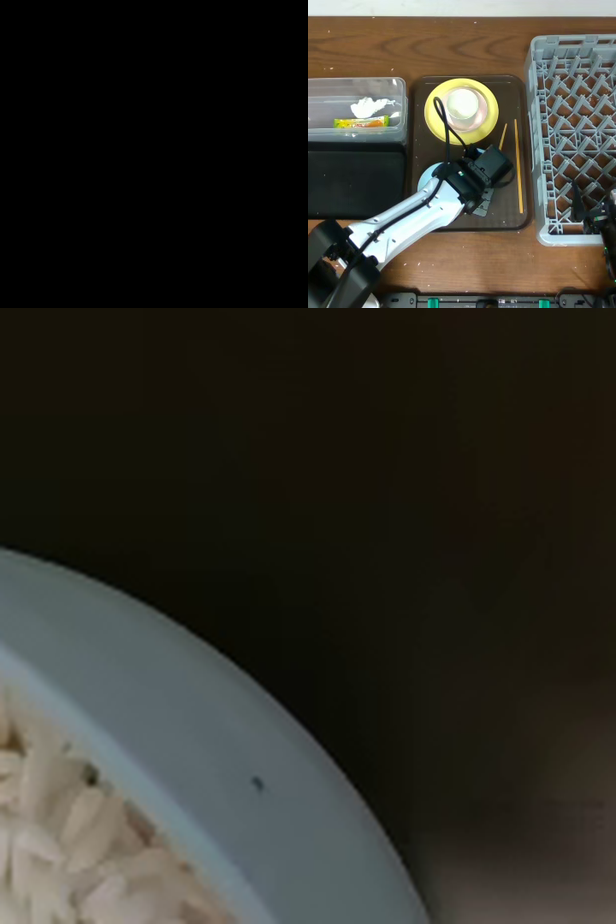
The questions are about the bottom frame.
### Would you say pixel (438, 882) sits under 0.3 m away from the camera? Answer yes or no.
Yes.

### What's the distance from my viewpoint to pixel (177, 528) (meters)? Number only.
0.131

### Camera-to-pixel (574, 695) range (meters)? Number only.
0.126

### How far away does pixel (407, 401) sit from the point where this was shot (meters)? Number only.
0.126

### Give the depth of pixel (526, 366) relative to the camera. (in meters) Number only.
0.123

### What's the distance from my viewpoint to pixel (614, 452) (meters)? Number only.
0.123

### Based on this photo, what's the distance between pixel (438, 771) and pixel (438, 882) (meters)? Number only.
0.012

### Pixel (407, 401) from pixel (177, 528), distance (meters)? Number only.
0.026

